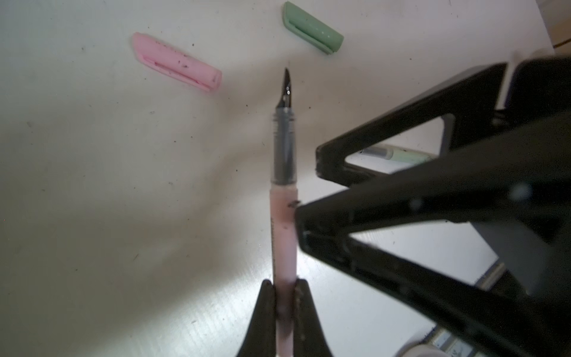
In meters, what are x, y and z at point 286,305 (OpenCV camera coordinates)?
(0.000, 0.050, 0.084)

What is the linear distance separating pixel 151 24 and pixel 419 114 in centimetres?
18.3

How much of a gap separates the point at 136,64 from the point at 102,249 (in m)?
0.117

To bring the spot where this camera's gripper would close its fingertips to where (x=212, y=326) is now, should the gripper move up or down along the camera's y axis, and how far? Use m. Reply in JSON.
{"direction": "down", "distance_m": 0.047}

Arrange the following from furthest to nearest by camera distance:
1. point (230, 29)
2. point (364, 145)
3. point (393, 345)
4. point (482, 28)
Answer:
point (482, 28) > point (393, 345) > point (230, 29) > point (364, 145)

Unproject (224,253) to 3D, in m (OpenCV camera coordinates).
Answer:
(-0.044, 0.052, 0.146)

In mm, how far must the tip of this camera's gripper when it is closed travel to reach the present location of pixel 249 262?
63

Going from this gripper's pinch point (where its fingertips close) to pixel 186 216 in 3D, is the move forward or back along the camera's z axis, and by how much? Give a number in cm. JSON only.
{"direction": "forward", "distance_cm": 4.6}

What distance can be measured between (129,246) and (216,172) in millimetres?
70

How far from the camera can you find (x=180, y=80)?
0.481 ft

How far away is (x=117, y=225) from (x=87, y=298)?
0.139ft

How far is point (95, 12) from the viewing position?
13.5cm

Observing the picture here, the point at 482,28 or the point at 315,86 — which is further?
the point at 482,28

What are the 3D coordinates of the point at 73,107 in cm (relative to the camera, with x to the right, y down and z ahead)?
(-13.5, -4.2, 12.7)

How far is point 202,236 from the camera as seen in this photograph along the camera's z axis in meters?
0.143

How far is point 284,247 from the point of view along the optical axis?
0.082 metres

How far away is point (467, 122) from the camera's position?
83 millimetres

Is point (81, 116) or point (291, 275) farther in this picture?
point (81, 116)

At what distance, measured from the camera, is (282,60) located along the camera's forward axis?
17.3cm

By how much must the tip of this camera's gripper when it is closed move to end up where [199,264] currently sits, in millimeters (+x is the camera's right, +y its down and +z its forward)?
(-60, 6, 46)

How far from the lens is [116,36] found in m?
0.137

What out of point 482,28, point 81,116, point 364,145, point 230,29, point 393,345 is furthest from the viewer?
point 482,28

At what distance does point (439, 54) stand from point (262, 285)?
300 mm

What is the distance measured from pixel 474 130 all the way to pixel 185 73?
16.9 cm

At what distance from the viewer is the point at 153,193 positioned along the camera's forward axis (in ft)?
0.445

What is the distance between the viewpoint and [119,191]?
0.130 m
